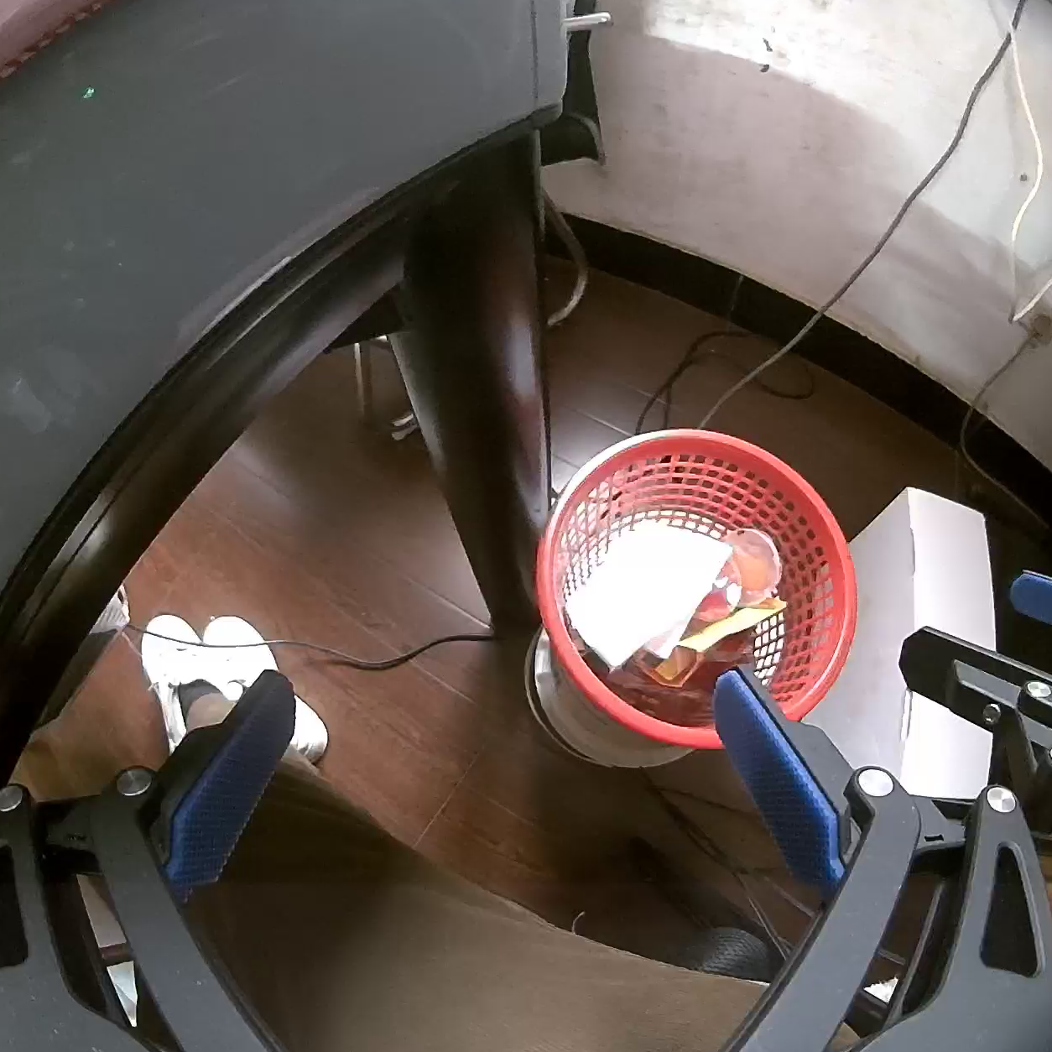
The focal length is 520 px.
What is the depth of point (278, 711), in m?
0.099
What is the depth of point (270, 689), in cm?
9.8
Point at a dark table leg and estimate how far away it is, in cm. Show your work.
Position in the image: (488, 428)
Opposite edges: (407, 388), (544, 384)
Size in the image = √((544 − 407)² + (388 − 384)²) = 137 px
Real size ≈ 7.8 cm
Depth = focal length × real size / size in the image = 520 × 7.8 / 137 = 29.6 cm
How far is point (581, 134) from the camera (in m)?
0.616
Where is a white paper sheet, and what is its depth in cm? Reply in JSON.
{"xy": [643, 591], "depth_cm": 34.3}
